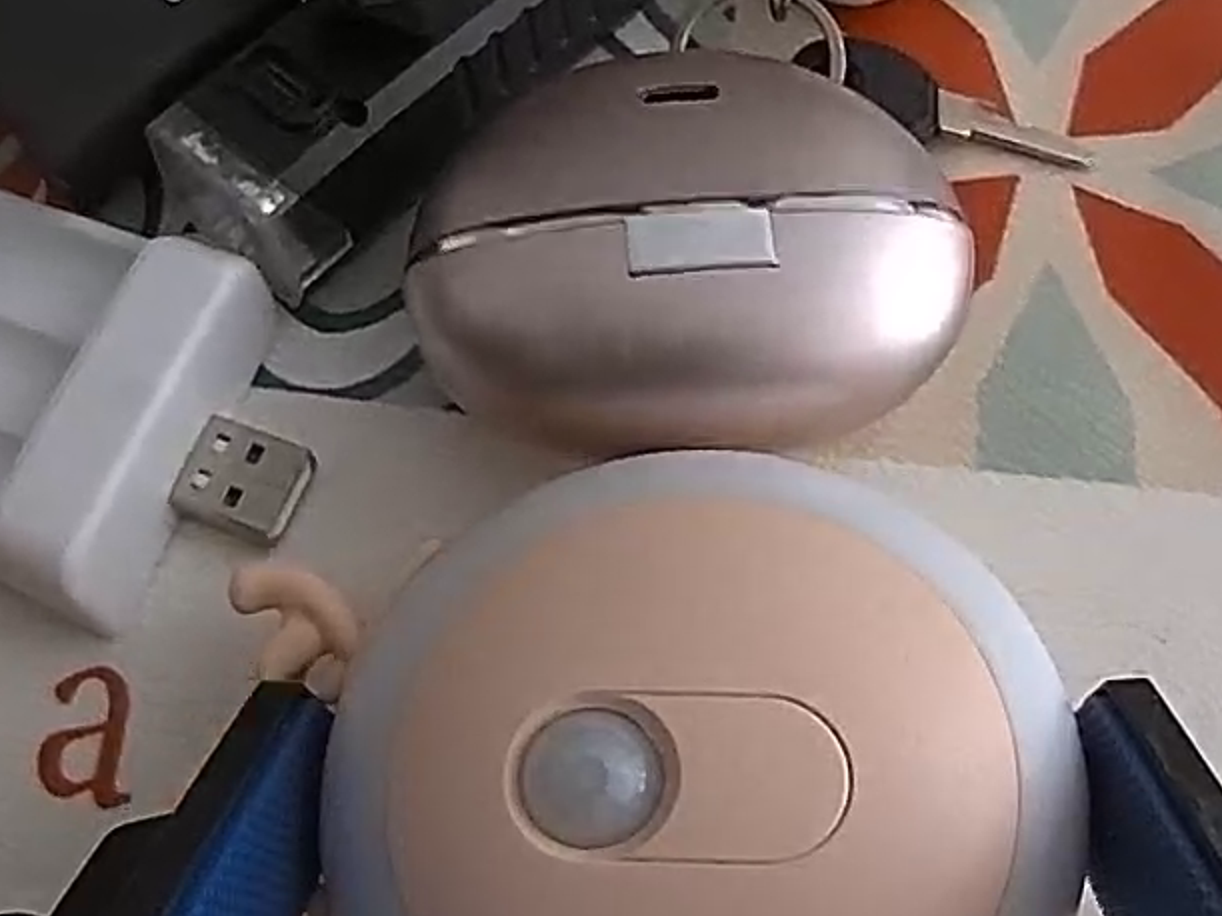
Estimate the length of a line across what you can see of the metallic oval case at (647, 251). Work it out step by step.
Physical size: about 6.2 cm
Opposite edges: (411, 257), (971, 244)
Size in the image = sqrt((971 - 411)^2 + (257 - 244)^2) = 560 px
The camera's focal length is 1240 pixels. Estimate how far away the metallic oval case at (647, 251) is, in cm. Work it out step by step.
Depth = focal length * physical size / size in the image = 1240 * 6.2 / 560 = 13.7 cm
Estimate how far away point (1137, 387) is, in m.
0.154
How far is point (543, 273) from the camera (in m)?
0.129
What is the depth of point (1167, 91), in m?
0.180
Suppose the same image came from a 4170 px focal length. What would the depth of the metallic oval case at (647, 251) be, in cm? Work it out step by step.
Depth = focal length * physical size / size in the image = 4170 * 6.2 / 560 = 46.2 cm
